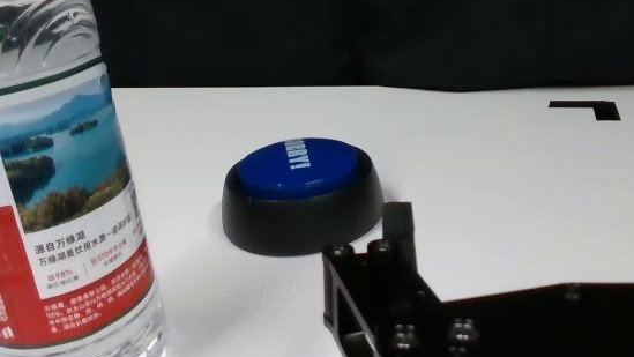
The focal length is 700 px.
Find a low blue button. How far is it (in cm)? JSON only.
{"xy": [298, 168], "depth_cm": 35.5}
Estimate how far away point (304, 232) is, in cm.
34.2
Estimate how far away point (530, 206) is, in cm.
37.9
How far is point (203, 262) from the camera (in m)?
0.348
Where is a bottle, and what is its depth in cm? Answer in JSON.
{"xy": [81, 305], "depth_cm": 23.7}
